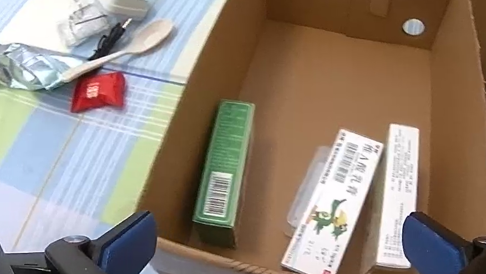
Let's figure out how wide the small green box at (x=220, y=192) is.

3.3 cm

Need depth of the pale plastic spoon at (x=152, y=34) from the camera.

48.8 cm

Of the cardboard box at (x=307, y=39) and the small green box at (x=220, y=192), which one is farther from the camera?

the cardboard box

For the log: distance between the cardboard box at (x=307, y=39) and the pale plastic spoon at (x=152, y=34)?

18.9 cm

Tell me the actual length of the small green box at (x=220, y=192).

12.4 cm

